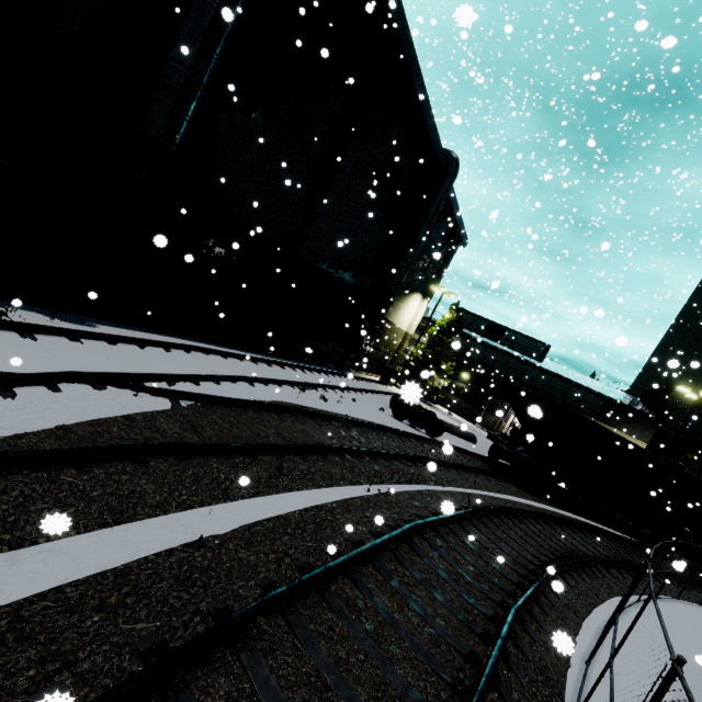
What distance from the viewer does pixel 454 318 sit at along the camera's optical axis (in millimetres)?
32062

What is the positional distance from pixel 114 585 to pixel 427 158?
25296 mm

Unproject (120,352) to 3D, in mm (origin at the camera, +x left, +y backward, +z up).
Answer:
(5571, -8469, -40)

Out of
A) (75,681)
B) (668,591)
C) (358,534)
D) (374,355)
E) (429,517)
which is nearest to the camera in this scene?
(75,681)

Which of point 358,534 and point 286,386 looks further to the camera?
point 286,386

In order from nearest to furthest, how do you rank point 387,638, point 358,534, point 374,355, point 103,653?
point 103,653 → point 387,638 → point 358,534 → point 374,355

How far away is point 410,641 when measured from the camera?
14.8 feet

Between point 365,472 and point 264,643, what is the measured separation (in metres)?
5.88

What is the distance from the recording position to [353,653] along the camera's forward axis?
396 cm

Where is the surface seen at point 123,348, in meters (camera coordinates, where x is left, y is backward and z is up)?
(5.73, -8.84, 0.07)

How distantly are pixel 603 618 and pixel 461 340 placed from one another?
2918cm

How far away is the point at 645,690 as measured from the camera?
6219 mm

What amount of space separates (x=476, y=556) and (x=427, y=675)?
160 inches

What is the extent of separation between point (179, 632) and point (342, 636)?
1.86 meters

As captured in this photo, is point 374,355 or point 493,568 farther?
point 374,355

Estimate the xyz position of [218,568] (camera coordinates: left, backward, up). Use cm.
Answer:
(157, -418, -259)

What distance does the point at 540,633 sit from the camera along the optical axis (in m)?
6.16

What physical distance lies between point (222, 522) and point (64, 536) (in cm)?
186

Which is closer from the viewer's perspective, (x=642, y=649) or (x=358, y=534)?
(x=358, y=534)

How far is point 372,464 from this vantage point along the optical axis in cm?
995

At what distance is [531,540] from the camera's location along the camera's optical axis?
1045 cm

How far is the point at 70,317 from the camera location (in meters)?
9.79

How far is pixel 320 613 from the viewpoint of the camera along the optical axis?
4242 millimetres
